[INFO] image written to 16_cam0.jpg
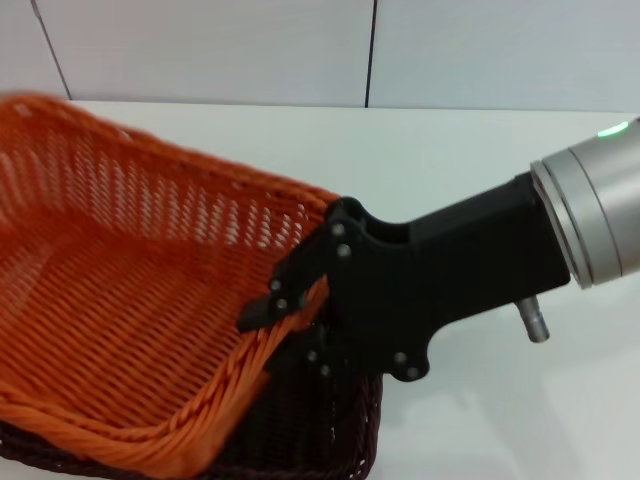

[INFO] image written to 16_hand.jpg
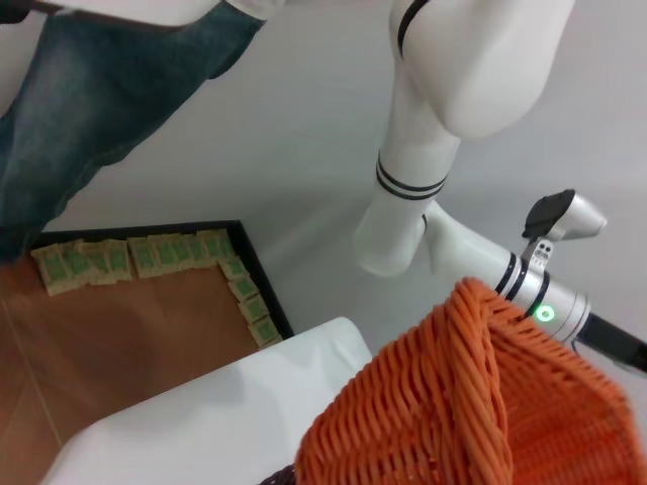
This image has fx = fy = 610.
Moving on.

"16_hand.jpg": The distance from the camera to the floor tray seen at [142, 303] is 1.43 metres.
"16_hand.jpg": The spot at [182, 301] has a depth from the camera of 1.52 metres.
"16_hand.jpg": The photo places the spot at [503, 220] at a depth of 1.13 metres.
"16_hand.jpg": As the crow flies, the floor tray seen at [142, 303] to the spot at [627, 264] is 1.02 metres.
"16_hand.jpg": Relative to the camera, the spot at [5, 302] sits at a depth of 1.18 metres.
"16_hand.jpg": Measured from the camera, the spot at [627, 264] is 1.05 metres away.
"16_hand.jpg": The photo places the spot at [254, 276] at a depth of 1.73 metres.
